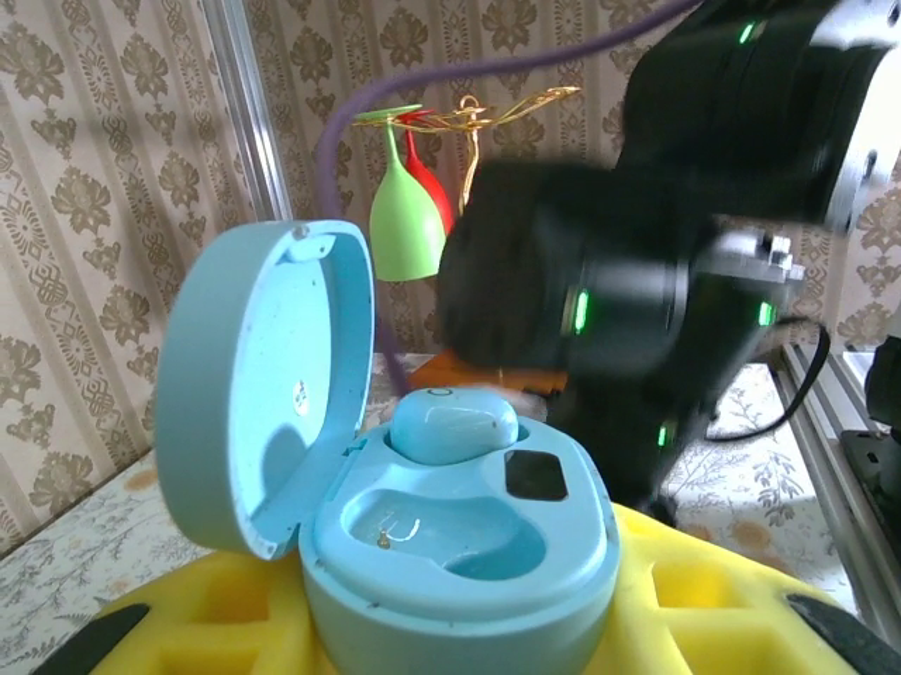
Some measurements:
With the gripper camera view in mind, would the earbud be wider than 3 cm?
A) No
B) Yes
A
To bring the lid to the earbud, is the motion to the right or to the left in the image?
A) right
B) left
A
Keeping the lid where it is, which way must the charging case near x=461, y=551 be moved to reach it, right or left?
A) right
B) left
B
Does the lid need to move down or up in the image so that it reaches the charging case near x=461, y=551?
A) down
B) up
A
